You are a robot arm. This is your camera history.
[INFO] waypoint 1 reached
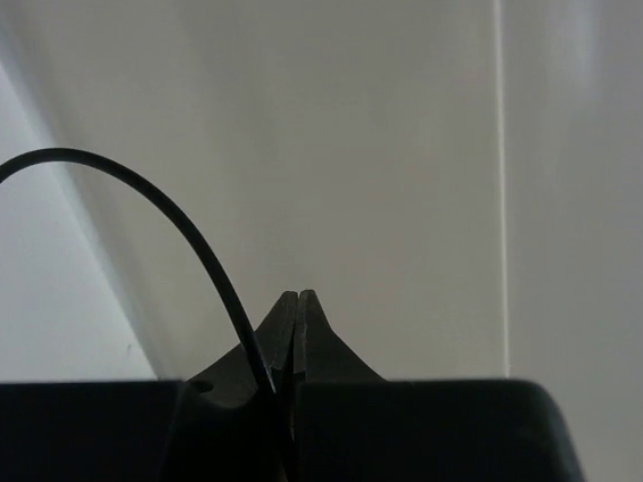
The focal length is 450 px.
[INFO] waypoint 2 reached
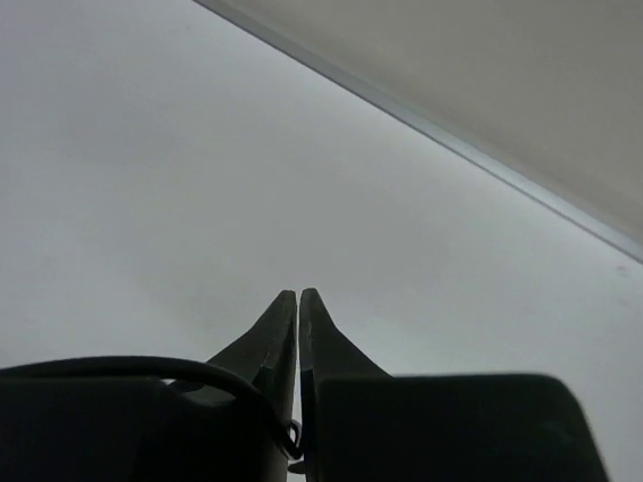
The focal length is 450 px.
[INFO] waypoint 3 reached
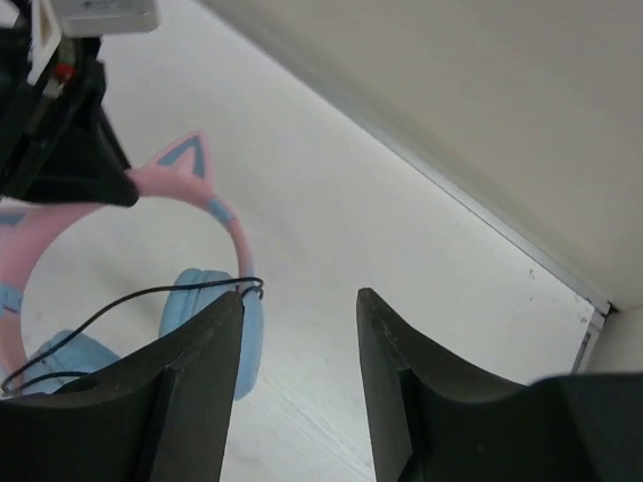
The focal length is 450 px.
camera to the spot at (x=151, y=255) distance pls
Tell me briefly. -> The depth is 53.8 cm.
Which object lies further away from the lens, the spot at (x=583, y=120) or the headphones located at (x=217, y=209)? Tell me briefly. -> The spot at (x=583, y=120) is further.
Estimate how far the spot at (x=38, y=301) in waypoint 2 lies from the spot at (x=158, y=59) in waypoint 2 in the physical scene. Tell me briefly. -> 36.7 cm
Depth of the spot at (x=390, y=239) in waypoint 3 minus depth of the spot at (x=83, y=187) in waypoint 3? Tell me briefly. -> The spot at (x=390, y=239) in waypoint 3 is farther by 34.6 cm.
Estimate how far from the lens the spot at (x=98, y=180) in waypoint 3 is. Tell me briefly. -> 28.8 cm or so.
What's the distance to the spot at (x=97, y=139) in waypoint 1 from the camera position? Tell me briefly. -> The spot at (x=97, y=139) in waypoint 1 sits about 58.6 cm away.
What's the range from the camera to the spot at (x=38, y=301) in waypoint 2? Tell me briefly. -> Somewhere near 49.9 cm.
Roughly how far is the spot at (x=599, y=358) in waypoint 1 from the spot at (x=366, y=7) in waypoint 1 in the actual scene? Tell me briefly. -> Best guess: 54.8 cm.
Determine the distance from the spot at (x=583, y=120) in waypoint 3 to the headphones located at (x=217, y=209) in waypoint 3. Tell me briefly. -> My estimate is 46.1 cm.
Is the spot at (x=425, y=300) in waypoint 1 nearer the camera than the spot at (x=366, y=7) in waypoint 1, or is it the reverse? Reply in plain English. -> The spot at (x=366, y=7) in waypoint 1, by the look of it.
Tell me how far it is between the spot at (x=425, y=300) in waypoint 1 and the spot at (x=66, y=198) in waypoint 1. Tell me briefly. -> I get 50.0 cm.
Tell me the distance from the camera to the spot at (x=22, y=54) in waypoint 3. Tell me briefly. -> It's roughly 21.6 cm from the lens.
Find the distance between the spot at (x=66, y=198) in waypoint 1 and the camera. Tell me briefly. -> Maybe 58.5 cm.
